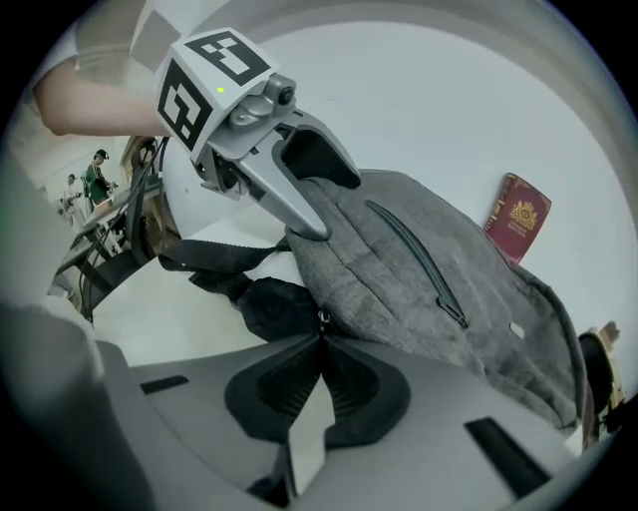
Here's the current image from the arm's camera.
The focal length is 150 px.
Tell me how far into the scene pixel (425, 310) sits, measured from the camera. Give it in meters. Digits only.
0.100
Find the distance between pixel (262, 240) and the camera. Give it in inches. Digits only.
9.2
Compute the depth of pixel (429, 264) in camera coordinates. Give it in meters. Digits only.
0.125
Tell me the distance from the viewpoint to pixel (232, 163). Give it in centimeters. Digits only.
9.3
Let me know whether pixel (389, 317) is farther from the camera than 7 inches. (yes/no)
no
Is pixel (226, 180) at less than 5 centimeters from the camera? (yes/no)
no
